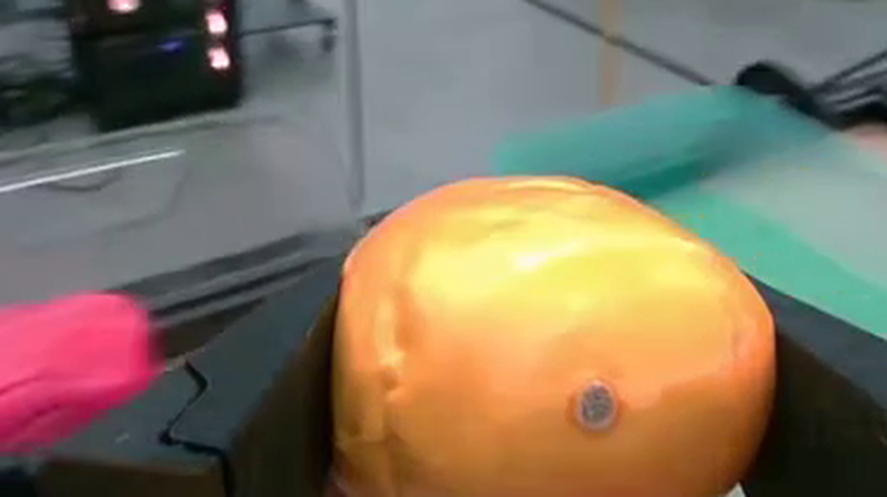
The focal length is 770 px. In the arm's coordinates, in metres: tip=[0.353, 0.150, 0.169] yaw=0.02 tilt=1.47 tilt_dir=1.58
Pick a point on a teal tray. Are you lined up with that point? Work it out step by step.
Teal tray: at (881, 238)
Spot straight below the gripper: (529, 295)
Error right in the picture ≈ 0.235 m
Error up in the picture ≈ 0.266 m
Picture right, in the arm's axes = (cos(yaw), sin(yaw)) = (cos(0.02), sin(0.02)) = (1.000, 0.020)
Picture up, in the arm's axes = (-sin(yaw), cos(yaw)) = (-0.020, 1.000)
Move = error right × picture right + error up × picture up = 0.235 × (1.000, 0.020) + 0.266 × (-0.020, 1.000) = (0.230, 0.271) m
Goal = tip + move = (0.353, 0.150) + (0.230, 0.271) = (0.583, 0.421) m
Distance to move = √(0.230² + 0.271²) = 0.355 m
Lined up (within 0.02 m)? 0.355 ≥ 0.02, so no
